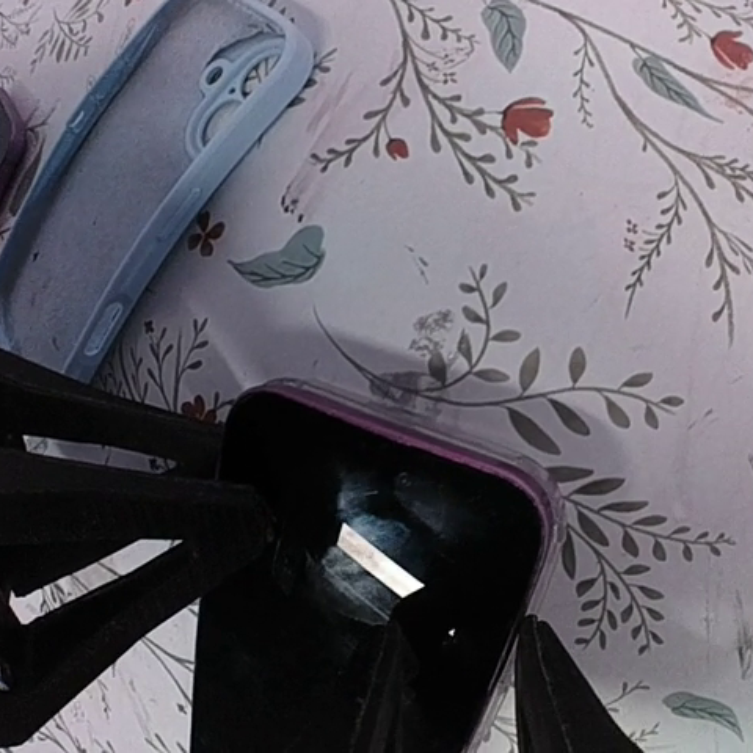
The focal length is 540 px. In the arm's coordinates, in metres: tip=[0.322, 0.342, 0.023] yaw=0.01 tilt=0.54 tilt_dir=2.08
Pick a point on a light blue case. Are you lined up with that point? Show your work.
Light blue case: pixel (212, 71)
Where the gripper would land: (456, 646)
Error right in the image ≈ -0.075 m
Error up in the image ≈ 0.144 m
Image right, in the arm's axes = (cos(yaw), sin(yaw)) = (cos(0.01), sin(0.01)) = (1.000, 0.010)
Image up, in the arm's axes = (-sin(yaw), cos(yaw)) = (-0.010, 1.000)
Move = error right · image right + error up · image up = -0.075 · (1.000, 0.010) + 0.144 · (-0.010, 1.000) = (-0.076, 0.143) m
Target = tip + move = (0.322, 0.342) + (-0.076, 0.143) = (0.246, 0.485) m
Length of the move = √((-0.076)² + 0.143²) = 0.162 m
Lined up (within 0.02 m)? 0.162 ≥ 0.02, so no
